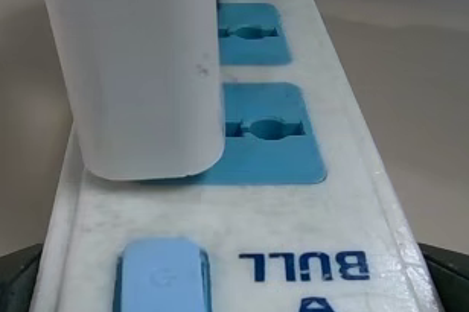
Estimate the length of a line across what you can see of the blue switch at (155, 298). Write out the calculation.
Real size ~ 1.1 cm
Edge pixels: (119, 298), (207, 298)
Size in pixels = 207 - 119 = 88 px
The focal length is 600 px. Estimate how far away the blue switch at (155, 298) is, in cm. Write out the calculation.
Depth = focal length * real size / size in pixels = 600 * 1.1 / 88 = 7.5 cm
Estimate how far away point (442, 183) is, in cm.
15.0
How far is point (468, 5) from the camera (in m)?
0.234
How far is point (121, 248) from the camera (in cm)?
8.7
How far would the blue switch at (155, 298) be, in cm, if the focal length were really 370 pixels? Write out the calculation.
Depth = focal length * real size / size in pixels = 370 * 1.1 / 88 = 4.6 cm
